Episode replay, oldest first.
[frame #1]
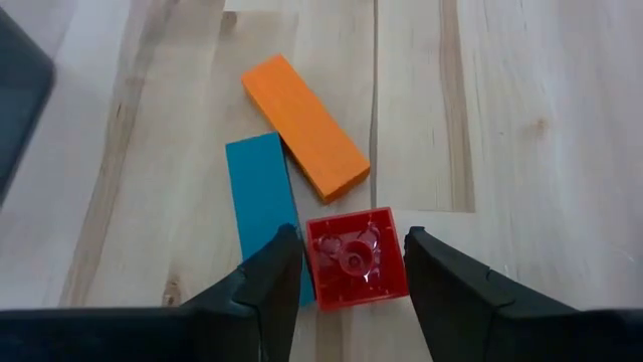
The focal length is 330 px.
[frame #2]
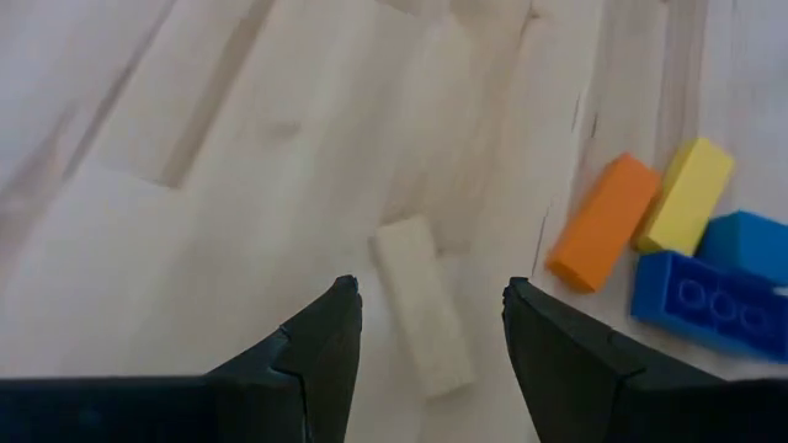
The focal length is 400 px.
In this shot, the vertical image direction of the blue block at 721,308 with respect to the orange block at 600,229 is down.
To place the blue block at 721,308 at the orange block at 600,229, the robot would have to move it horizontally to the left in the image.
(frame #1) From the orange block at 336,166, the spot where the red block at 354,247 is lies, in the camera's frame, 0.2 inches right, 1.2 inches down and 0.9 inches back.
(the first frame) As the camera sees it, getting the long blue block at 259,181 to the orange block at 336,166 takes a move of 1.2 inches right, 0.2 inches up and 0.0 inches forward.
